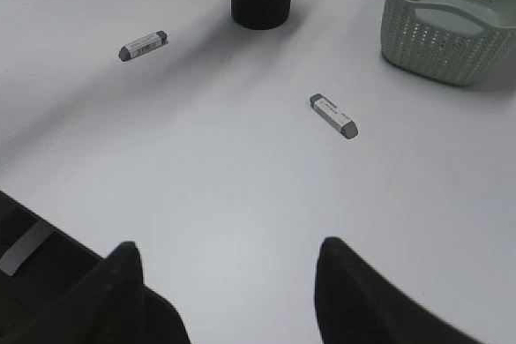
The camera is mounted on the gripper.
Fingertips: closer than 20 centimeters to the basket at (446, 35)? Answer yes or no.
No.

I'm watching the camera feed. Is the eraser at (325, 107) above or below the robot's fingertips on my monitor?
Above.

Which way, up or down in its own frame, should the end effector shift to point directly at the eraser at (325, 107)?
down

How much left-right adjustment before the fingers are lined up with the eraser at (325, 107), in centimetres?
right 10.8

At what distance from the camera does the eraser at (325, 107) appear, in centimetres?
46.8

